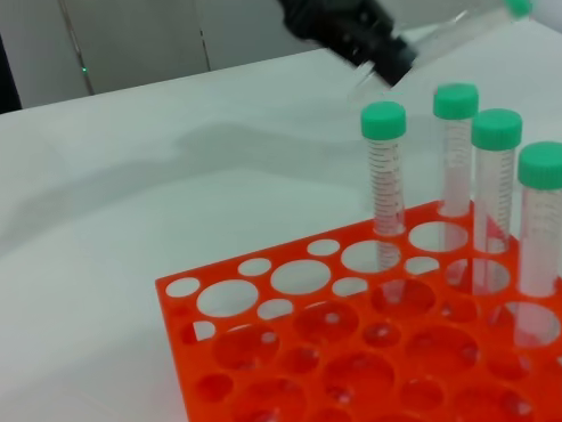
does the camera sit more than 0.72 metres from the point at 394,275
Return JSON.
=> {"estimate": false}
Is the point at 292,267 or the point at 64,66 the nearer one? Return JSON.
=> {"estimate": "point at 292,267"}
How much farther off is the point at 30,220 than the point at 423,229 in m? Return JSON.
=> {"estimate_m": 0.176}
